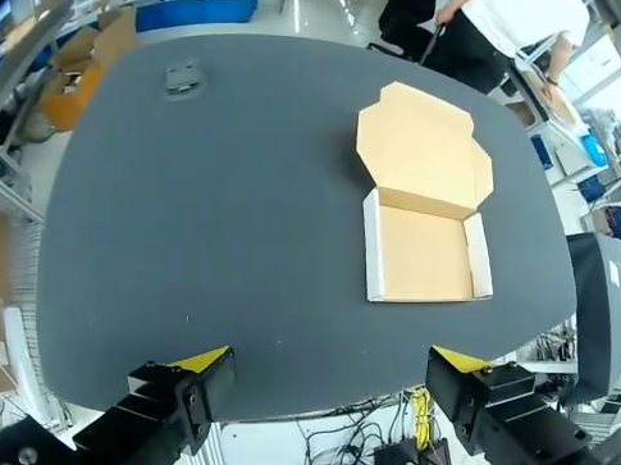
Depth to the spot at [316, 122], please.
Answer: 16.5 inches
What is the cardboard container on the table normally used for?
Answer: Packaging or storing items
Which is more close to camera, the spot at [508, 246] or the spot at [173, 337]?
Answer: The spot at [173, 337]
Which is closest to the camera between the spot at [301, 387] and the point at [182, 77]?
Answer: The spot at [301, 387]
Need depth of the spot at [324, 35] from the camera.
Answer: 68.8 inches
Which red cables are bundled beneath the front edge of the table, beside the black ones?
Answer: The bundled cables there are yellow, not red.
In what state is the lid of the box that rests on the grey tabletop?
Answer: Open
